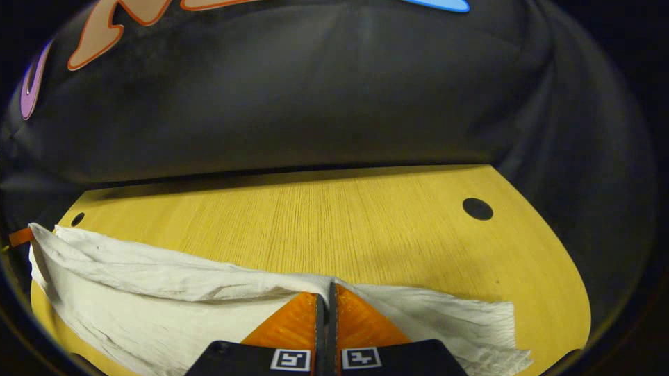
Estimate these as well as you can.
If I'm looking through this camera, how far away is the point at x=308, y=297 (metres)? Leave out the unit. 0.120
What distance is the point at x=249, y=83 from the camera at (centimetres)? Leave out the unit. 22.1
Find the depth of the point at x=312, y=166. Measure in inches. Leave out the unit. 14.2
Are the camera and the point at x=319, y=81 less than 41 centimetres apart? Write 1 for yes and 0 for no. 1
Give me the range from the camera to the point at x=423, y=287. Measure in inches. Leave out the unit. 7.8
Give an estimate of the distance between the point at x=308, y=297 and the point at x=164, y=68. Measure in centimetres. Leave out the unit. 31.2
